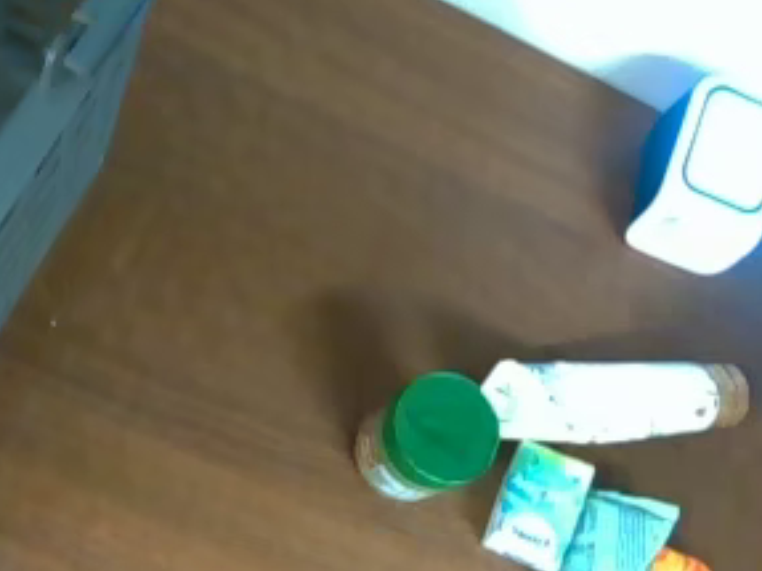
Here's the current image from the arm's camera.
Question: Hey, quick one: which is bigger in the real world, the white barcode scanner near (718, 142) or the jar near (428, 436)?
Answer: white barcode scanner

Question: How far should the white barcode scanner near (718, 142) move left/right, up/down and forward/back, in the camera's frame, to reach where the jar near (428, 436) is? [centimeters] Use signs: + is right and up and forward.
Answer: (-23.2, -20.3, -14.1)

Question: How far should the jar near (428, 436) move left/right, up/down and forward/back, in the camera's frame, to reach where the packet near (625, 529) is? [centimeters] Use signs: + is right and up and forward.
Answer: (13.4, -6.8, 5.8)

